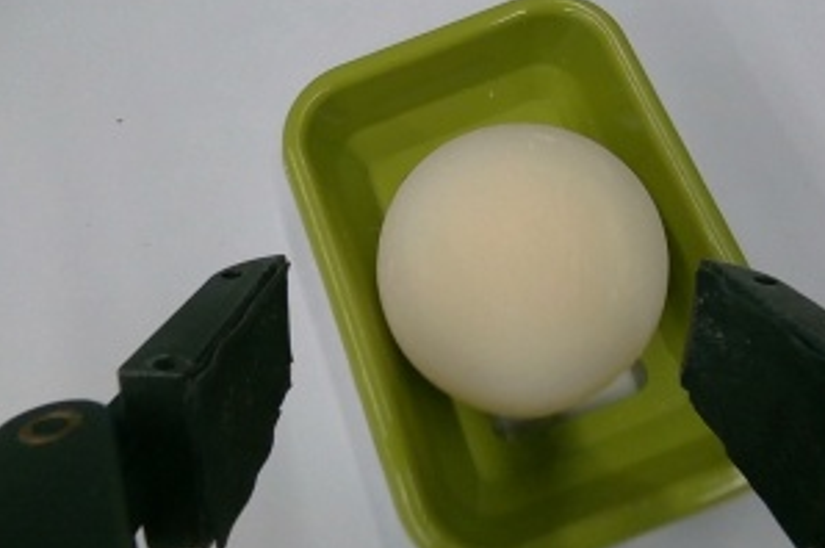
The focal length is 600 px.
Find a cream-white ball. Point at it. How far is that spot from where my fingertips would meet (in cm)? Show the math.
Where the fingertips would meet: at (475, 283), depth ≈ 11.2 cm
Cream-white ball: at (524, 258), depth ≈ 12.4 cm
Ahead = object depth − fingertip depth = 12.4 − 11.2 = 1.2 cm
Right of the fingertips ≈ 1.1 cm
Down from the fingertips ≈ -0.4 cm
Distance = √(ahead² + right² + down²) = √(1.2² + 1.1² + (-0.4)²) = 1.7 cm
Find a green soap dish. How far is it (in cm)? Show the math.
Position in the image: (516, 502)
Opposite edges: (449, 25), (620, 537)
Apparent size = √((620 − 449)² + (537 − 25)²) = 540 px
True size ≈ 12.7 cm
Depth = focal length × true size / apparent size = 600 × 12.7 / 540 = 14.1 cm
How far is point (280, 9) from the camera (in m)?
0.208
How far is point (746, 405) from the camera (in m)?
0.081
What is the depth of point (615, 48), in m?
0.149
